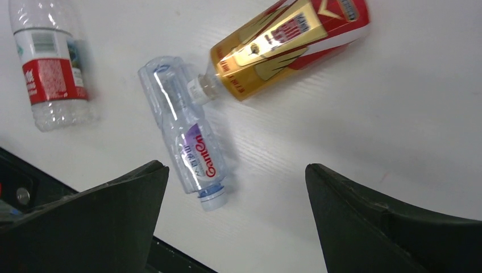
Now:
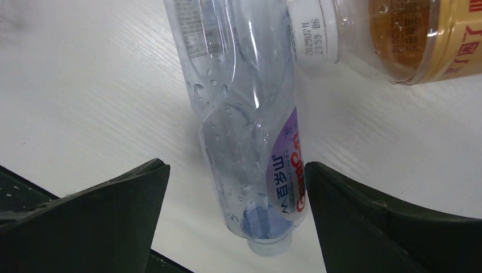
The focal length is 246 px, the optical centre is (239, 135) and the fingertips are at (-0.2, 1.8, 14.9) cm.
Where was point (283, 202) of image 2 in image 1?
[195, 169]
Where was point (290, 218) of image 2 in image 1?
[204, 179]
